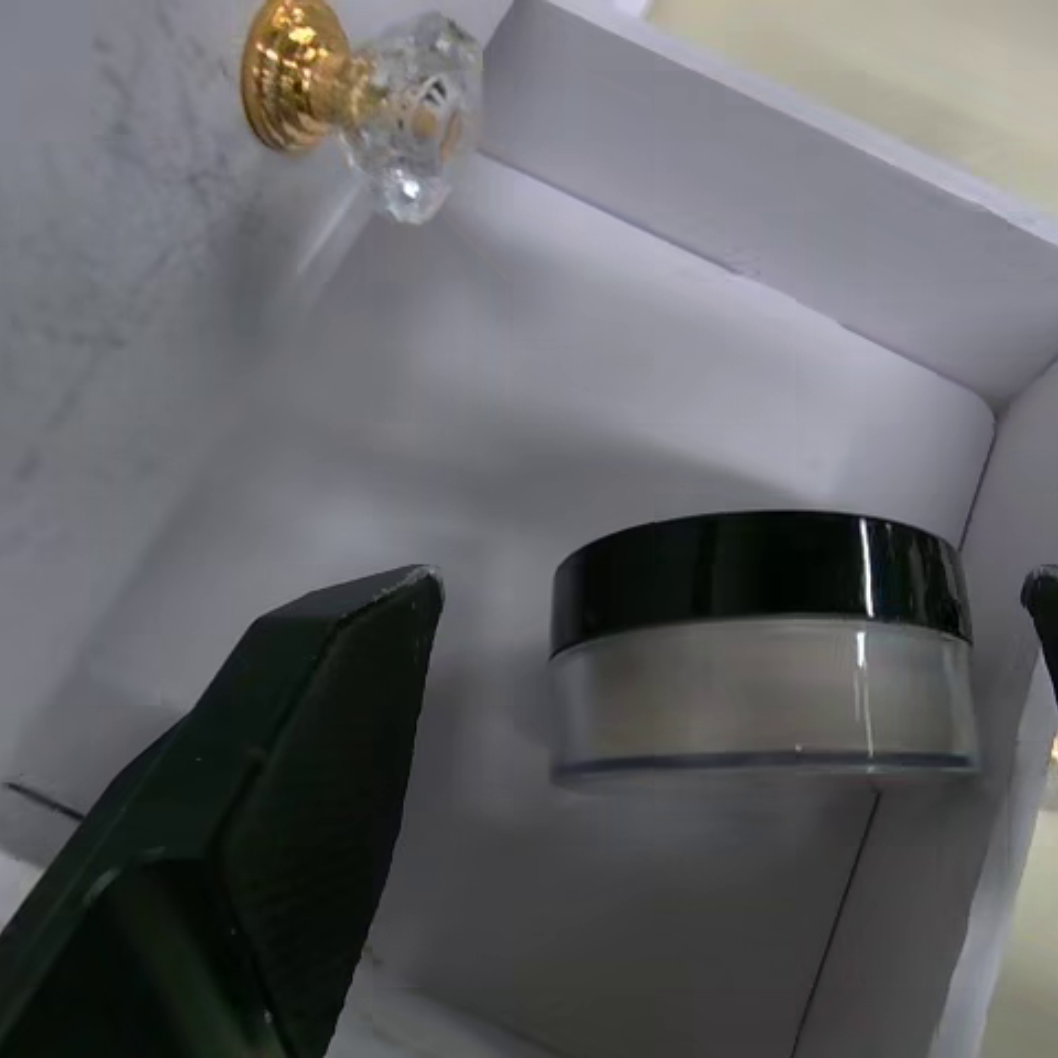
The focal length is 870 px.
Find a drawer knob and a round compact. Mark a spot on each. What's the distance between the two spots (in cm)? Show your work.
Drawer knob: pixel (402, 98), depth ≈ 7.6 cm
Round compact: pixel (765, 640), depth ≈ 9.5 cm
Offset across the image ≈ 6.1 cm
Depth offset = 9.5 - 7.6 = 1.9 cm
Straight-line distance = √(offset across the image² + depth offset²) = √(6.1² + 1.9²) = 6.4 cm
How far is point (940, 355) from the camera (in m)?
0.16
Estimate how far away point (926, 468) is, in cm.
16.0
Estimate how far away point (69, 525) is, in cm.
8.0
